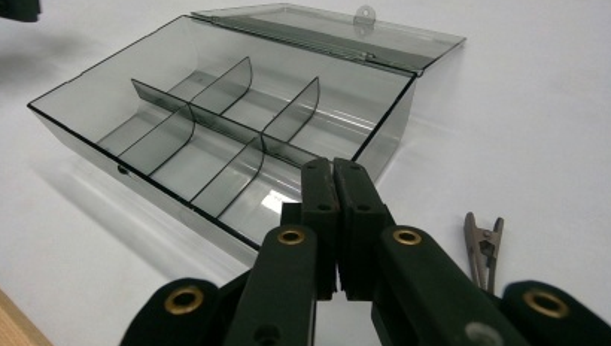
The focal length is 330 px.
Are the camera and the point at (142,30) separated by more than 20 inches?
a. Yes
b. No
b. No
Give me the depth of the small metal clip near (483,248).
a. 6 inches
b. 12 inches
a. 6 inches
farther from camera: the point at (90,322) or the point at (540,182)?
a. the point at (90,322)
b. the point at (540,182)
b. the point at (540,182)
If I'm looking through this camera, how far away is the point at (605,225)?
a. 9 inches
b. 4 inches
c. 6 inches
c. 6 inches
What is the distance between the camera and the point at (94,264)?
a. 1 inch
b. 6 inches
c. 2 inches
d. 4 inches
b. 6 inches
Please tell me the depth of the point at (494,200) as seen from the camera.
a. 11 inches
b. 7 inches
b. 7 inches
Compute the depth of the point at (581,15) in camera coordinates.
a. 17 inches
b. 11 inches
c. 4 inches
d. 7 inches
b. 11 inches
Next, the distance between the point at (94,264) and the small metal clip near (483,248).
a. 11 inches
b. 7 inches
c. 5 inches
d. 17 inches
b. 7 inches
